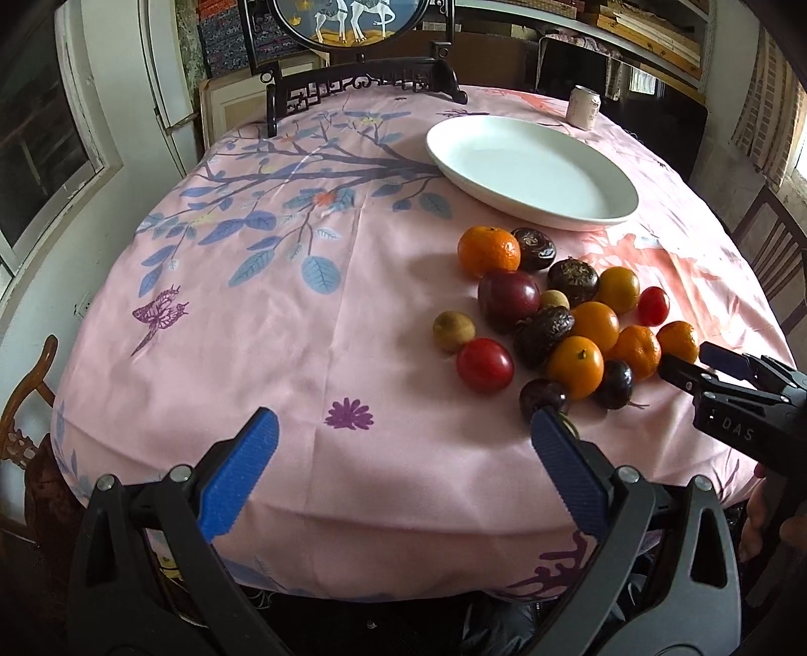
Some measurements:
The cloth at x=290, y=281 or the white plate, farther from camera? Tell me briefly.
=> I'd go with the white plate.
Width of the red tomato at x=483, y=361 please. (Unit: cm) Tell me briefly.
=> Probably around 3.2 cm.
